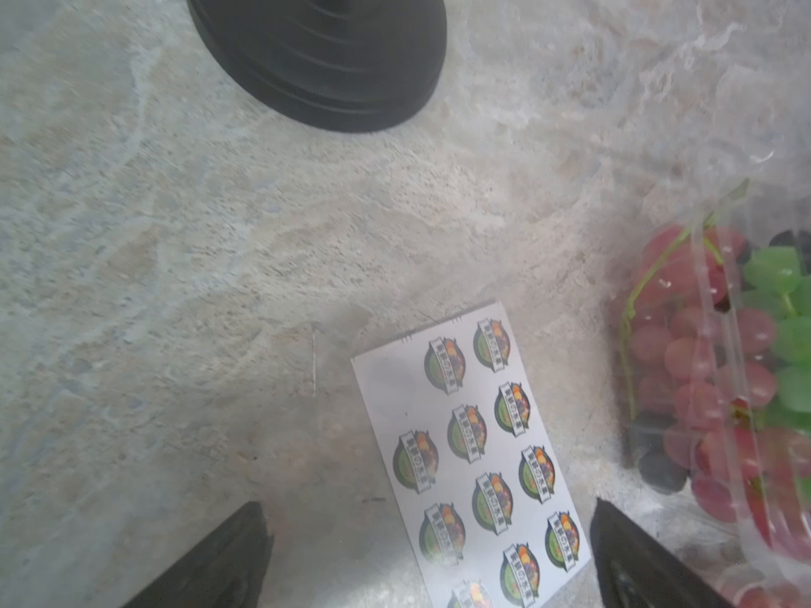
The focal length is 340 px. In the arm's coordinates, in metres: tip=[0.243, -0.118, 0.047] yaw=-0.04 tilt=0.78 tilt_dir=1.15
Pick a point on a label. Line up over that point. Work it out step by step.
Label: at (483, 480)
Going straight down, the gripper lands at: (396, 484)
Offset right in the image ≈ 0.037 m
Offset up in the image ≈ -0.002 m
Image right, in the arm's axes = (cos(yaw), sin(yaw)) = (cos(-0.04), sin(-0.04)) = (0.999, -0.040)
Image up, in the arm's axes = (-sin(yaw), cos(yaw)) = (0.040, 0.999)
Move = offset right * image right + offset up * image up = 0.037 * (0.999, -0.040) + (-0.002) * (0.040, 0.999) = (0.037, -0.003) m
Goal = tip + move = (0.243, -0.118) + (0.037, -0.003) = (0.280, -0.121) m
Distance to move = sqrt(0.037^2 + (-0.003)^2) = 0.037 m
Already lined up (within 0.02 m)? 0.037 >= 0.02, so no
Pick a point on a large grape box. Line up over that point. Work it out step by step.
Large grape box: at (770, 313)
Going straight down, the gripper lands at: (396, 484)
Offset right in the image ≈ 0.154 m
Offset up in the image ≈ 0.063 m
Image right, in the arm's axes = (cos(yaw), sin(yaw)) = (cos(-0.04), sin(-0.04)) = (0.999, -0.040)
Image up, in the arm's axes = (-sin(yaw), cos(yaw)) = (0.040, 0.999)
Move = offset right * image right + offset up * image up = 0.154 * (0.999, -0.040) + 0.063 * (0.040, 0.999) = (0.156, 0.057) m
Goal = tip + move = (0.243, -0.118) + (0.156, 0.057) = (0.399, -0.061) m
Distance to move = sqrt(0.156^2 + 0.057^2) = 0.166 m
Already lined up (within 0.02 m)? 0.166 >= 0.02, so no
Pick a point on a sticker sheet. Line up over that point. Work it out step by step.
Sticker sheet: at (500, 543)
Going straight down, the gripper lands at: (396, 484)
Offset right in the image ≈ 0.044 m
Offset up in the image ≈ -0.024 m
Image right, in the arm's axes = (cos(yaw), sin(yaw)) = (cos(-0.04), sin(-0.04)) = (0.999, -0.040)
Image up, in the arm's axes = (-sin(yaw), cos(yaw)) = (0.040, 0.999)
Move = offset right * image right + offset up * image up = 0.044 * (0.999, -0.040) + (-0.024) * (0.040, 0.999) = (0.043, -0.026) m
Goal = tip + move = (0.243, -0.118) + (0.043, -0.026) = (0.286, -0.144) m
Distance to move = sqrt(0.043^2 + (-0.026)^2) = 0.050 m
Already lined up (within 0.02 m)? 0.050 >= 0.02, so no
